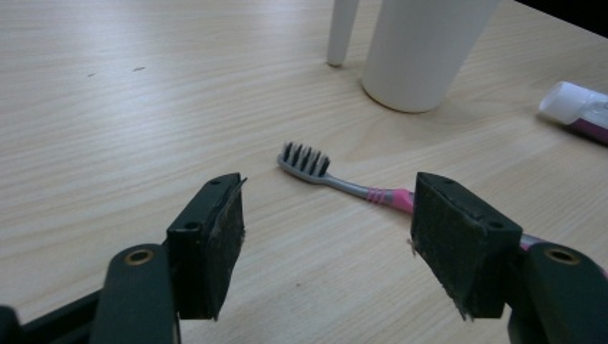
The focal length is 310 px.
From the viewpoint of this photo, the mug located at 422,49 is 21.0 centimetres away.
Of pixel 210,199 and pixel 344,148, the lower depth value goes to pixel 210,199.
Looking at pixel 155,307 and the toothbrush located at 337,184, what sits nearer the lens is pixel 155,307.
The estimated depth of pixel 154,225 from the camera is 15.3 centimetres.
Of pixel 346,228 and pixel 567,202, the lower depth value goes to pixel 346,228.
The range from the camera to pixel 96,158 is 17.7 centimetres.
The real-world distance between pixel 210,199 and pixel 344,148 is approximately 14.2 centimetres.
